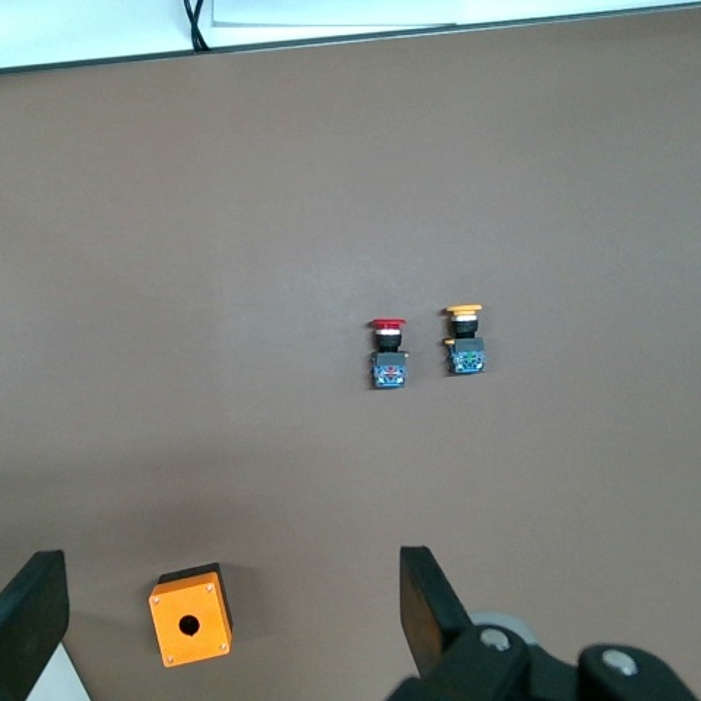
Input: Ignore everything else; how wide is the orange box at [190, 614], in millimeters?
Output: 79 mm
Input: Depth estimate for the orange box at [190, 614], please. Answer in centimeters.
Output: 59.4 cm
